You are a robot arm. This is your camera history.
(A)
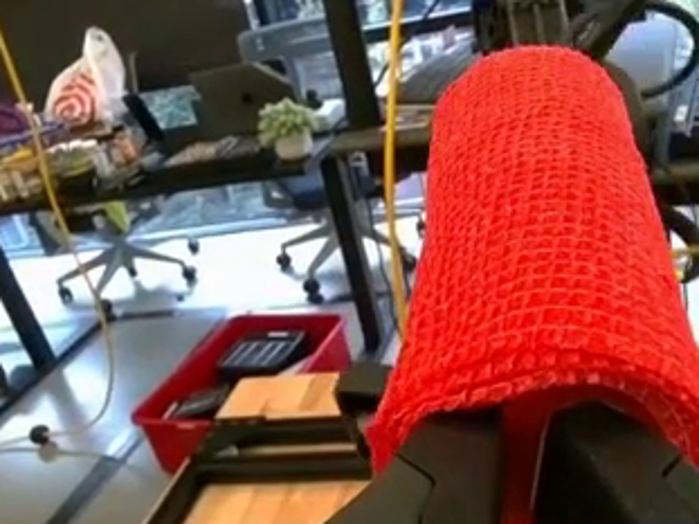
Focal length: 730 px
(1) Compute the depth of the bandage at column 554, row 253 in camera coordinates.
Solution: 0.3 ft
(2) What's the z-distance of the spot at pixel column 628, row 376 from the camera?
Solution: 0.3 ft
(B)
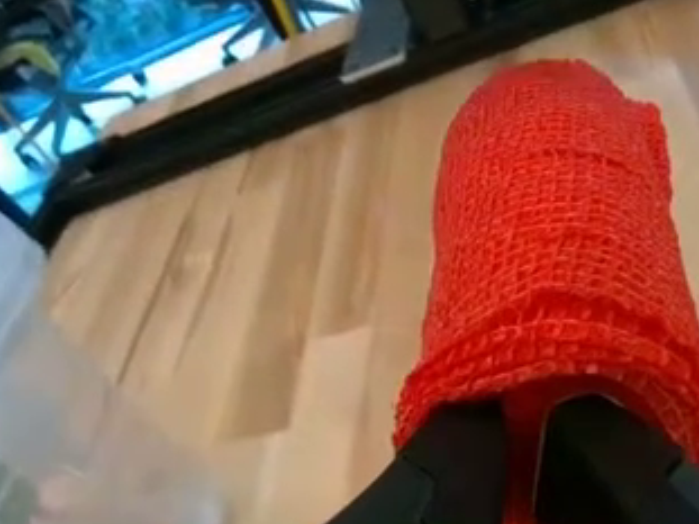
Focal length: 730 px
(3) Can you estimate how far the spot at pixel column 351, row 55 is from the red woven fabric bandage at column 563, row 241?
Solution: 1.6 ft
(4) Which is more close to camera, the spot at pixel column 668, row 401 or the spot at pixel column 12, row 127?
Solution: the spot at pixel column 668, row 401
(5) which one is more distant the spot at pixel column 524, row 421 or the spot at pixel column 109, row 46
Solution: the spot at pixel column 109, row 46
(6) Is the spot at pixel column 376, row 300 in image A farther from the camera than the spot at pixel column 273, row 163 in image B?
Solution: yes
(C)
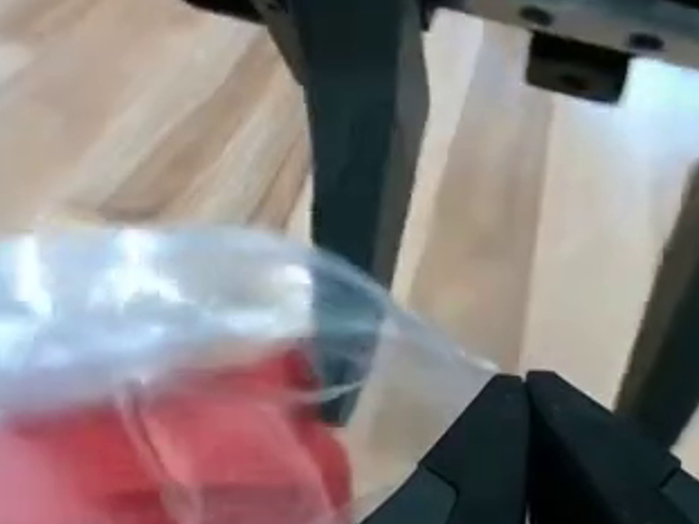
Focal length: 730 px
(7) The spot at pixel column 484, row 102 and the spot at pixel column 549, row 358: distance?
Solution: 0.5 ft
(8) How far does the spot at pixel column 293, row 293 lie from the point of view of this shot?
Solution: 0.4 ft
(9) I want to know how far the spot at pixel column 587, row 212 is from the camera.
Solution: 1.0 ft
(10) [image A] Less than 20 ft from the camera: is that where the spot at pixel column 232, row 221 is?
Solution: yes
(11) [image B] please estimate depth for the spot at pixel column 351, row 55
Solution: 1.8 ft
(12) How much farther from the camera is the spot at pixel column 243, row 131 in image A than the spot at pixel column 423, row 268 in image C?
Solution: 6.3 ft
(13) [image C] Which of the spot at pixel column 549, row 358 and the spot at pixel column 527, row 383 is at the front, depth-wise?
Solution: the spot at pixel column 527, row 383
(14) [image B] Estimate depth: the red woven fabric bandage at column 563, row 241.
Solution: 0.3 ft
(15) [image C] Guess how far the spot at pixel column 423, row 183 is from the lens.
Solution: 1.0 ft
